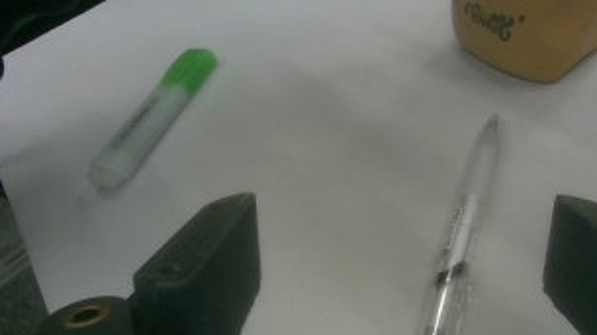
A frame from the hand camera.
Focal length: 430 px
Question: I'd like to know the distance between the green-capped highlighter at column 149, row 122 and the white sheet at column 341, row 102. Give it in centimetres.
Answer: 12.3 cm

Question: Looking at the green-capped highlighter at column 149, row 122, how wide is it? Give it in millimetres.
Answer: 24 mm

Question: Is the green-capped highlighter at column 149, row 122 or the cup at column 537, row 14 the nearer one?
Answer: The cup

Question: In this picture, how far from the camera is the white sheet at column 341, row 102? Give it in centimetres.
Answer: 25.3 cm

